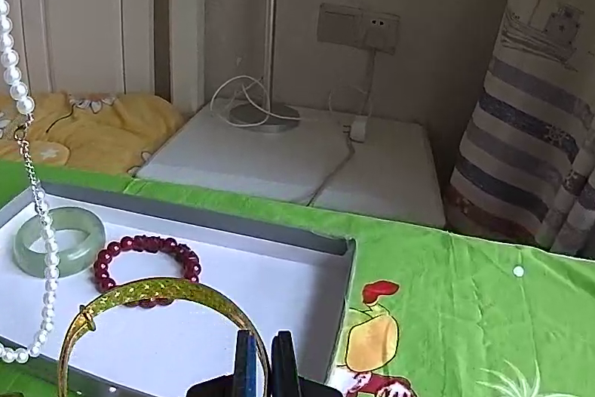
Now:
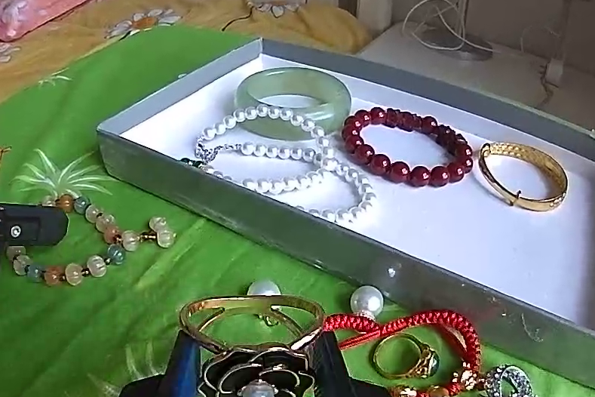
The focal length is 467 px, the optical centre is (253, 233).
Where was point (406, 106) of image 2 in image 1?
[153, 230]
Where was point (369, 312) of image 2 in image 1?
out of view
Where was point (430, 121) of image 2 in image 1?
[170, 241]
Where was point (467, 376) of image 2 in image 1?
out of view
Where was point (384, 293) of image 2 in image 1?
out of view
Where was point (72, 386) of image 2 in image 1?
out of view
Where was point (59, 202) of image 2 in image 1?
out of view
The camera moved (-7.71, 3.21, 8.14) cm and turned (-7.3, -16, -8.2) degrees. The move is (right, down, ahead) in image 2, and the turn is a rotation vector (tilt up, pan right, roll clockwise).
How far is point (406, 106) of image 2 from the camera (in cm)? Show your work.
Same point in image 1: (153, 230)
Lens distortion: too large to triangulate
Depth: about 30.6 cm
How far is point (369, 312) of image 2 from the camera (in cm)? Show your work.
Same point in image 1: out of view, so can't triangulate
Depth: about 18.4 cm
